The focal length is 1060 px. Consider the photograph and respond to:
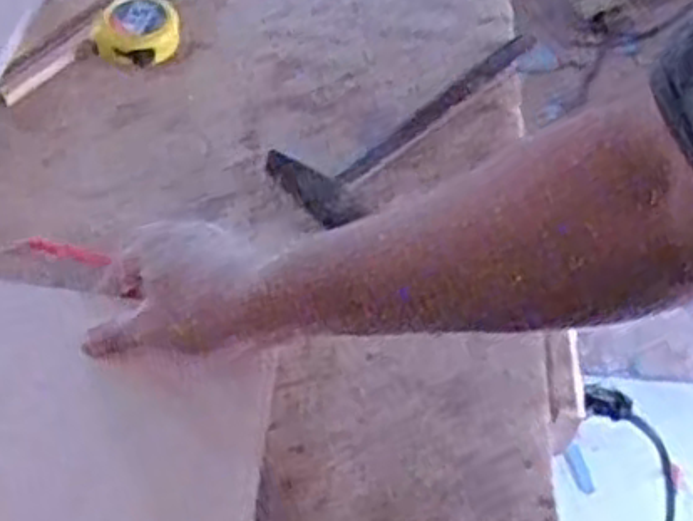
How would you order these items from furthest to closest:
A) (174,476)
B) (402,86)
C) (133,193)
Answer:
(402,86)
(133,193)
(174,476)

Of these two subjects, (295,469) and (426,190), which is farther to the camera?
(426,190)

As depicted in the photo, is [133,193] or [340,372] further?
[133,193]

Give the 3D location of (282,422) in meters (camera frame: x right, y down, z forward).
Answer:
(-0.041, 0.099, 0.665)

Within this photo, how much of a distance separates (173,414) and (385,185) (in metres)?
0.258

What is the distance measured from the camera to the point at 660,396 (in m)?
1.369

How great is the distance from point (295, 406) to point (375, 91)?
0.303 m

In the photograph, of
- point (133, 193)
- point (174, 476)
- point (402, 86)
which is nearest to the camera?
point (174, 476)

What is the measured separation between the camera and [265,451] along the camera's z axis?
0.652m

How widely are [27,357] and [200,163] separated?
21.3cm

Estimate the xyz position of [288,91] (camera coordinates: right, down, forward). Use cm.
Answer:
(-4.6, -13.7, 85.4)

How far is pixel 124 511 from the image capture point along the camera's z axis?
61.2 cm

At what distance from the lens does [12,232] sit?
726 mm

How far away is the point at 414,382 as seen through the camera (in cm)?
69.9

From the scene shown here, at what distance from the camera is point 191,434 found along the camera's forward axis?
25.49 inches

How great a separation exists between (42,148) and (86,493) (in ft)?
0.951

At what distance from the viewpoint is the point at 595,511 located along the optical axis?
1515 mm

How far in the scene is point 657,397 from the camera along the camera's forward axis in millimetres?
1368

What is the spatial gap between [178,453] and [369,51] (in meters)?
0.408

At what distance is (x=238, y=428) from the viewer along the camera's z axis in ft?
2.157

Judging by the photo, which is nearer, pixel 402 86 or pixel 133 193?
pixel 133 193

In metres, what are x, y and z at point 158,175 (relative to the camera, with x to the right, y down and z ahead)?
(-0.140, -0.063, 0.779)
